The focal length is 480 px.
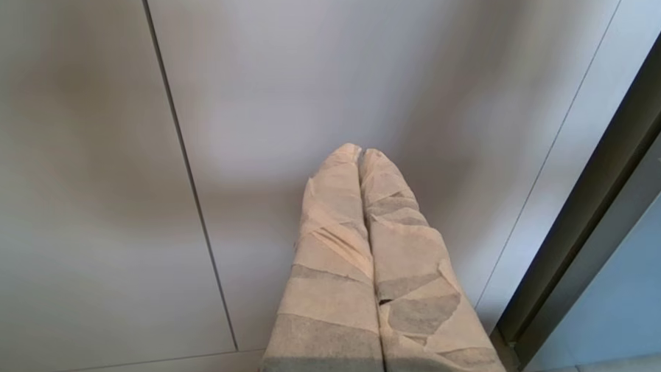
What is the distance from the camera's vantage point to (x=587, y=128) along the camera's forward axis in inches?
24.68

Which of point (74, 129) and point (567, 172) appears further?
point (567, 172)

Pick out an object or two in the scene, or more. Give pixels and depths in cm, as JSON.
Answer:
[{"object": "cabinet doors", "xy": [65, 142], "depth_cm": 49.4}]

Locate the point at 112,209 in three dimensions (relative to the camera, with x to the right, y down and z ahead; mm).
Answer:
(-267, 29, 580)

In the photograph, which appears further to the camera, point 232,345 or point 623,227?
point 232,345

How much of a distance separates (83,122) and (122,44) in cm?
10.3

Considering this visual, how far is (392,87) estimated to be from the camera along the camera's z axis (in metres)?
0.52

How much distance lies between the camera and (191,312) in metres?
0.79

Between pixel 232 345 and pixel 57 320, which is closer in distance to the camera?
pixel 57 320

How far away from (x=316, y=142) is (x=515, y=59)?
0.23 metres

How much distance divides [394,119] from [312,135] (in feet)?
0.31

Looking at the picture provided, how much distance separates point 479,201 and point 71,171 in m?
0.53

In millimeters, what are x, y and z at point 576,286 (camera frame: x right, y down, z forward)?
(395, 161, 794)

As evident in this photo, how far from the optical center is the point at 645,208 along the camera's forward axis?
2.066 ft

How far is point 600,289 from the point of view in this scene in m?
0.78

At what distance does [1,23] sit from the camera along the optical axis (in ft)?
1.30

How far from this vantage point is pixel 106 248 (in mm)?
630

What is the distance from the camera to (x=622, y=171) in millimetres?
664
